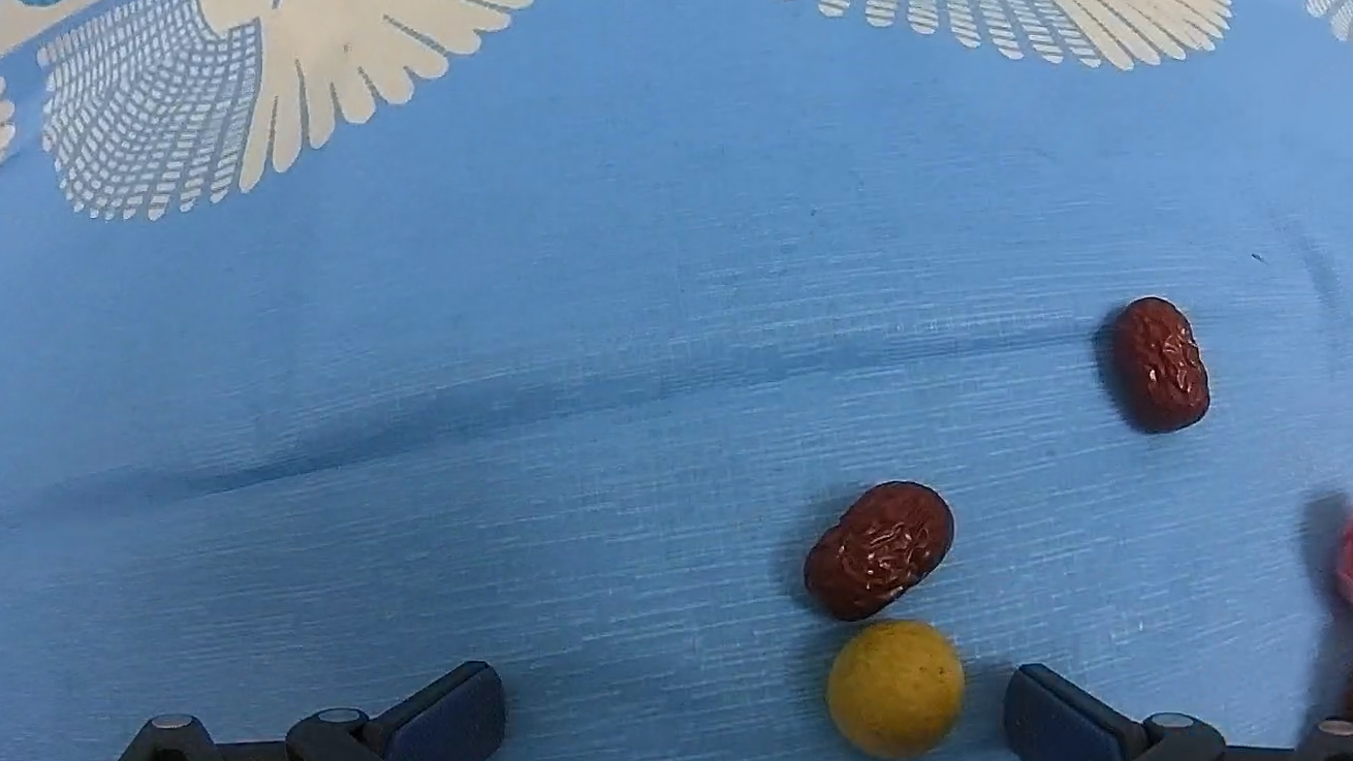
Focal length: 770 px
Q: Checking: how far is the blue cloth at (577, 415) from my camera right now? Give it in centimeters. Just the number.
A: 17.0
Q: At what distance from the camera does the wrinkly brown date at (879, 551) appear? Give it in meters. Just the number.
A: 0.148
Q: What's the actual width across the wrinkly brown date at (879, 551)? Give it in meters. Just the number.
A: 0.020
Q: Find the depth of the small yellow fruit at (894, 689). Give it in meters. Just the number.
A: 0.137
